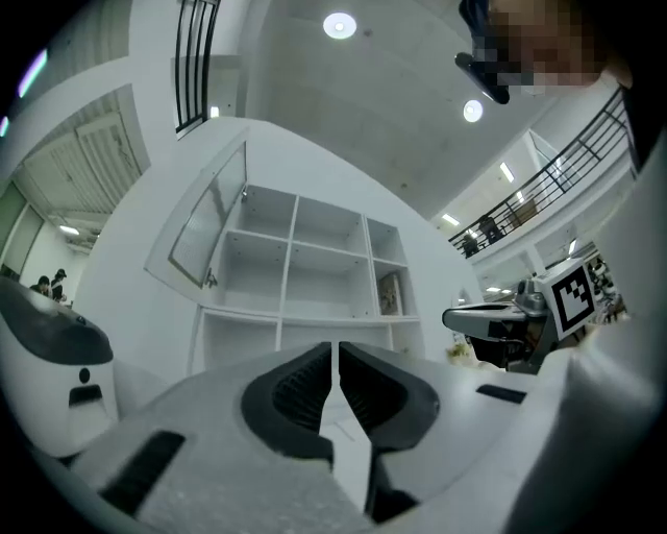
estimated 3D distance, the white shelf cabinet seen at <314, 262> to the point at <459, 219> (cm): 737
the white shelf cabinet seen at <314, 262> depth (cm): 83
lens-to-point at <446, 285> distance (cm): 143
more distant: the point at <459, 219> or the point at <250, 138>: point at <459, 219>
